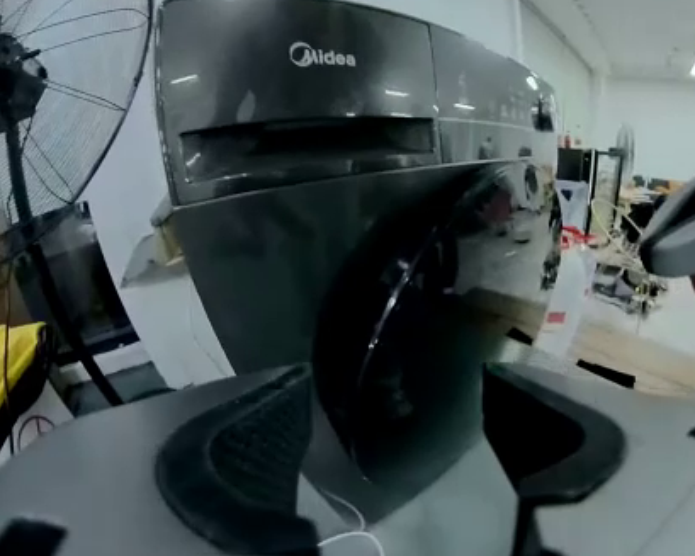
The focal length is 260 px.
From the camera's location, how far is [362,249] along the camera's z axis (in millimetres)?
204

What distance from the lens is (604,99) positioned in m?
2.536

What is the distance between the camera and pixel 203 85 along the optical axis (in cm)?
12.0

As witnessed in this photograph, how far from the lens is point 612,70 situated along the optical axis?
85.80 inches

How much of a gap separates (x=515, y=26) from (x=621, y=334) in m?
2.242

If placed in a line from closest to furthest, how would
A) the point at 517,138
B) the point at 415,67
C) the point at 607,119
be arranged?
the point at 415,67
the point at 517,138
the point at 607,119

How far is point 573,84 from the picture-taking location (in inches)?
81.18

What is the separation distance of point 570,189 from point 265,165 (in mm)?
1602

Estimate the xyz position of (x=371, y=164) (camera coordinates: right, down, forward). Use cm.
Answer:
(1.6, -8.5, 17.9)

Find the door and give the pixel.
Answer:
(406, 351)

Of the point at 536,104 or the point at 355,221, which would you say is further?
the point at 536,104

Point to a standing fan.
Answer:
[14, 79]

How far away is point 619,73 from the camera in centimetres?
210.0

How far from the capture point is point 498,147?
0.769 feet

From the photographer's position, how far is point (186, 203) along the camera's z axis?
142 millimetres

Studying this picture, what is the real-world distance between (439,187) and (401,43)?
0.130 metres

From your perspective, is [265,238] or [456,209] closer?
[265,238]

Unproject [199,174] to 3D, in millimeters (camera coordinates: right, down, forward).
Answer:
(-90, -58, 139)

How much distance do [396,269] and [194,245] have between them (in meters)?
0.141
